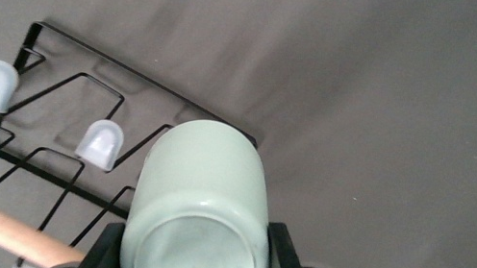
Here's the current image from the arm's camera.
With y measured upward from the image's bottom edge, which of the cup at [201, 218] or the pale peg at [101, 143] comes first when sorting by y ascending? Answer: the cup
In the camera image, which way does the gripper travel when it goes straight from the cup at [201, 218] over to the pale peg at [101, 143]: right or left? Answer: left
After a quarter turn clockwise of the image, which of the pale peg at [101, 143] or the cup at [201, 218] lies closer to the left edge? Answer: the cup
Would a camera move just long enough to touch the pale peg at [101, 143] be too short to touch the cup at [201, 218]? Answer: no
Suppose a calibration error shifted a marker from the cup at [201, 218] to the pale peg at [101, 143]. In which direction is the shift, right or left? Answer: left
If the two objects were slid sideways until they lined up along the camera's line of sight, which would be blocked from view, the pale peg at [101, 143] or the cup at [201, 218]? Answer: the pale peg
